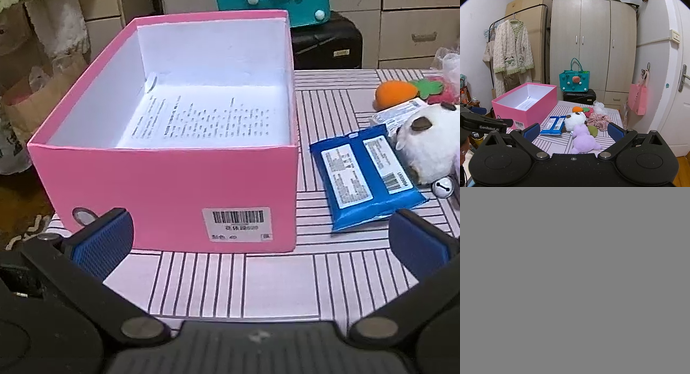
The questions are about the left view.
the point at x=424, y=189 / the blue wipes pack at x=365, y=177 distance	3 inches
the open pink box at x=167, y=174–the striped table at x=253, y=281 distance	4 inches
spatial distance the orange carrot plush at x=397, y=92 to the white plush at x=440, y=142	5 inches
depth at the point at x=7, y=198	55 inches
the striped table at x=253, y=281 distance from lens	12 inches
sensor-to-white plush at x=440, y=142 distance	13 inches
